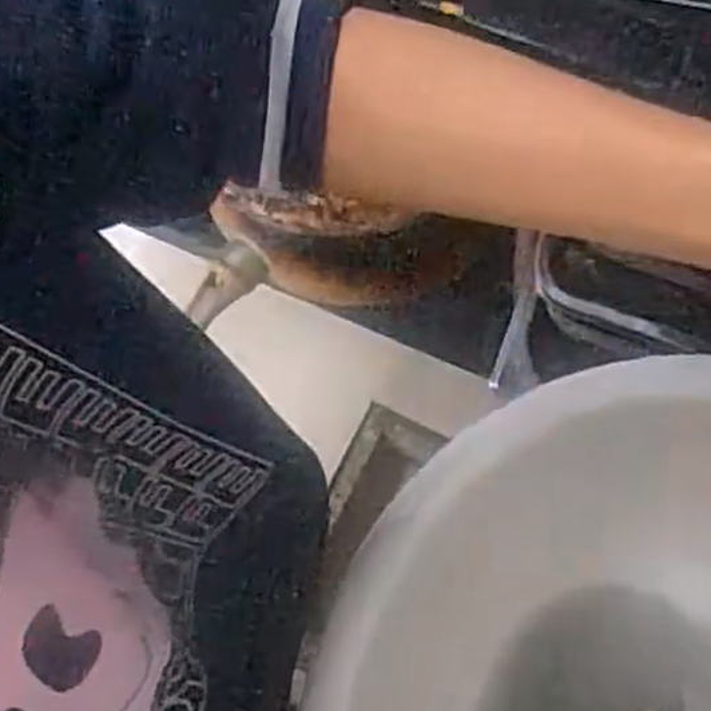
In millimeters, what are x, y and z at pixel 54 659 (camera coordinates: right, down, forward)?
(-101, 101, 329)

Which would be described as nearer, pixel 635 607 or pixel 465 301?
pixel 635 607

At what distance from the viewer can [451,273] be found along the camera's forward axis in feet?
2.842

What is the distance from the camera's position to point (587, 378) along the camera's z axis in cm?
62.7

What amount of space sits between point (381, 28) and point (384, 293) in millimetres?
590

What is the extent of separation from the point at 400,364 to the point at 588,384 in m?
0.788

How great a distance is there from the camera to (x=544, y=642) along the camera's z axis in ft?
2.372

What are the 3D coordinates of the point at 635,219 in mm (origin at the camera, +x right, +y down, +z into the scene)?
(83, -41, 286)

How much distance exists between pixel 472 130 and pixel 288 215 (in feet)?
1.913

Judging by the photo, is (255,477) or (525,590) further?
(525,590)

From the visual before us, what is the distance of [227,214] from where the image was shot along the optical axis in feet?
2.896

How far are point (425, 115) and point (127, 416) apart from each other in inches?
7.04

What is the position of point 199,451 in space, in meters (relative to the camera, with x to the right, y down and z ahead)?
(-0.070, 0.042, 0.438)

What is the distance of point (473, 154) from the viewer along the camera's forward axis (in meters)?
0.296

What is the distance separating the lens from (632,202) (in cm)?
28.1

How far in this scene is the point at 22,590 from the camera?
1.019ft

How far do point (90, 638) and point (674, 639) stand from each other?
491 mm

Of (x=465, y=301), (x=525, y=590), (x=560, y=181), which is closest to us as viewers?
(x=560, y=181)

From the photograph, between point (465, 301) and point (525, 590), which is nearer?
point (525, 590)

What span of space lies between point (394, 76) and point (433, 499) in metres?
0.366

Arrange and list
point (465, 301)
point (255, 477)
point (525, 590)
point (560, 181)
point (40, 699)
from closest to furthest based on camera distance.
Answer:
point (560, 181)
point (40, 699)
point (255, 477)
point (525, 590)
point (465, 301)

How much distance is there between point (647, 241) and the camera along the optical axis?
0.968ft

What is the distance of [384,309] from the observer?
2.977ft
